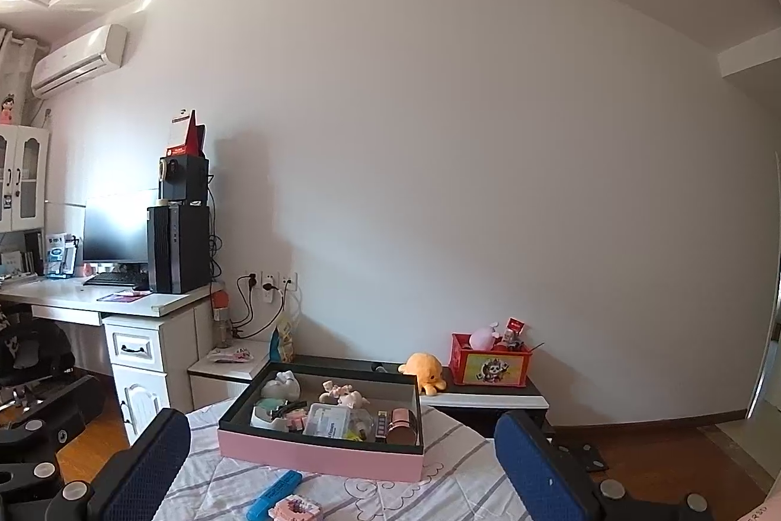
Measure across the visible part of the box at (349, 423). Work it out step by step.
Actual span ≈ 29.1 cm
Opposite edges: (227, 410), (422, 431)
Span in pixels = √((422 − 227)² + (431 − 410)²) = 196 px
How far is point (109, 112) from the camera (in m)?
1.64
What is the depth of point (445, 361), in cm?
167.2
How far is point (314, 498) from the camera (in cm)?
41.1
